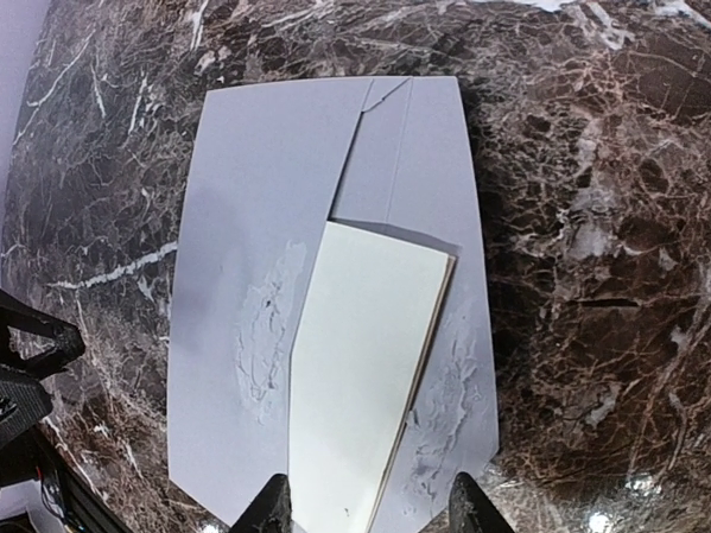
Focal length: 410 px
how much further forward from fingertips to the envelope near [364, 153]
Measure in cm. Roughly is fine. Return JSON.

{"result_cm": 8}

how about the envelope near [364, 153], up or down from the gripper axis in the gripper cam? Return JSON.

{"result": "up"}

